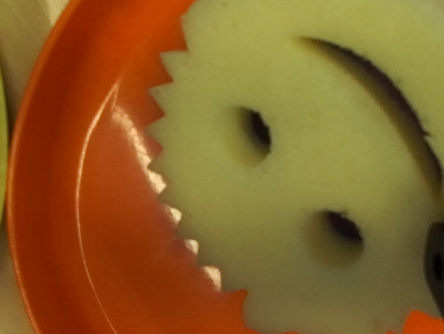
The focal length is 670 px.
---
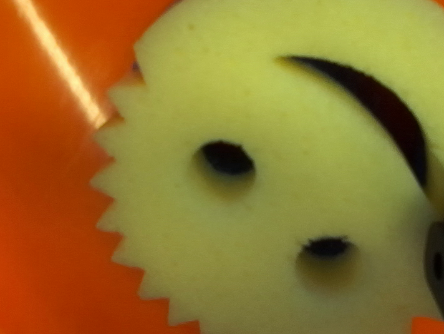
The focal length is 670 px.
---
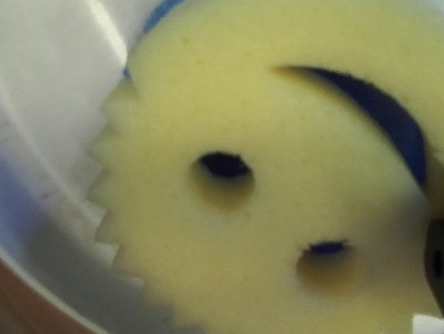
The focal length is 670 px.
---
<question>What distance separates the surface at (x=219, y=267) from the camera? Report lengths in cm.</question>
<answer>Roughly 17.0cm.</answer>
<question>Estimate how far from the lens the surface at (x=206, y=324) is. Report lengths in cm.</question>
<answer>Roughly 17.7cm.</answer>
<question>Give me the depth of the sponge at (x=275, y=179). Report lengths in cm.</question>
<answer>Roughly 15.8cm.</answer>
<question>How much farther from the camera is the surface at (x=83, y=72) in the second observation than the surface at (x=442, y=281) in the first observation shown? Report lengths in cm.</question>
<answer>5.3cm.</answer>
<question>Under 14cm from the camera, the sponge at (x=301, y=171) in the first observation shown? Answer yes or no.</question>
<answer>No.</answer>
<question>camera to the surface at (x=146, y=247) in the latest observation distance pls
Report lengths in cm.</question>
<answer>Roughly 16.9cm.</answer>
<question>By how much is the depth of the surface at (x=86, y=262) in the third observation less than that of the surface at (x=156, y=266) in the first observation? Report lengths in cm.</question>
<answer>4.6cm.</answer>
